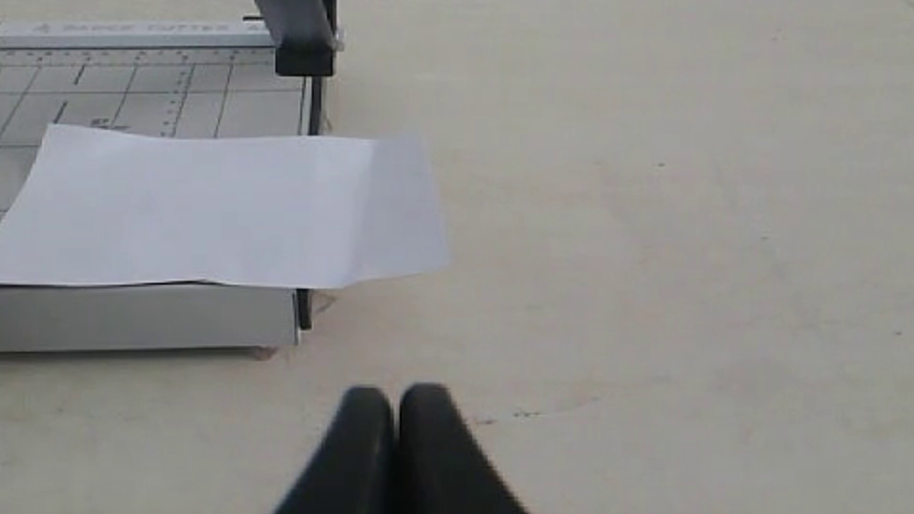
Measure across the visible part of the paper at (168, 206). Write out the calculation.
Real size ≈ 18.1 cm
Edges: (13, 205), (441, 208)
Apparent size = √((441 − 13)² + (208 − 205)²) = 428 px
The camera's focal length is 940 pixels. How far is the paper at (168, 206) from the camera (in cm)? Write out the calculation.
Depth = focal length × real size / apparent size = 940 × 18.1 / 428 = 39.8 cm
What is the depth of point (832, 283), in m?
0.42
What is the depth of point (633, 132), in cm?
52.1
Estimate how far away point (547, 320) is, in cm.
40.0
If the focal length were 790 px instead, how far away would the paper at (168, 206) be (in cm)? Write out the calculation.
Depth = focal length × real size / apparent size = 790 × 18.1 / 428 = 33.4 cm
